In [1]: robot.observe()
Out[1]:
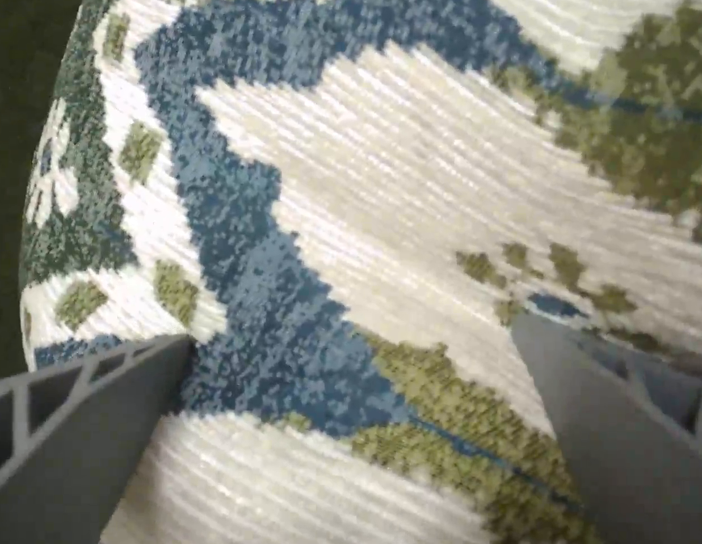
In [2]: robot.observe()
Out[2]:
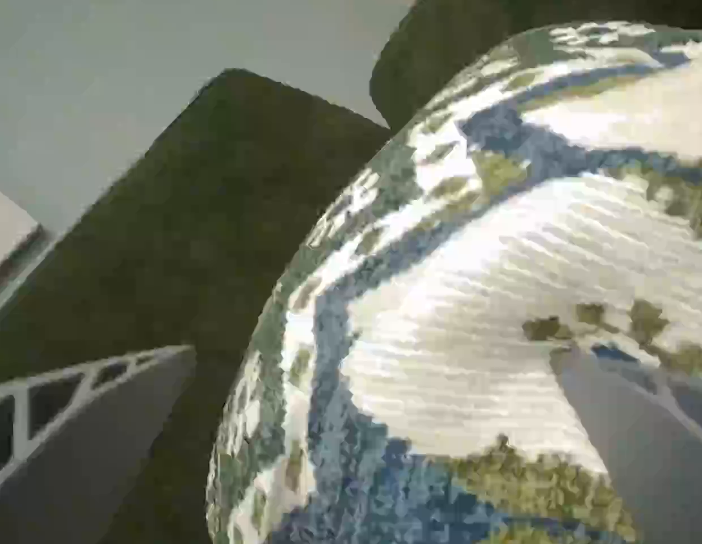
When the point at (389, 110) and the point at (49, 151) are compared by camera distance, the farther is the point at (49, 151).
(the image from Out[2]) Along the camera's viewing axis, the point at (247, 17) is 127.4cm out.
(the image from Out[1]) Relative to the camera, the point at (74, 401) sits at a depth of 8.2cm.
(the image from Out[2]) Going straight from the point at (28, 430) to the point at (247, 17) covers 137.4cm.
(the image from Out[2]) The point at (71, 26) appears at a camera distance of 103.6cm.
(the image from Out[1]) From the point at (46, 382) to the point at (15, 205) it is 42.0cm.
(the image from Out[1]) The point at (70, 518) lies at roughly 8.0cm from the camera.
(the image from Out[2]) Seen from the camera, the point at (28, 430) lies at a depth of 7.5cm.
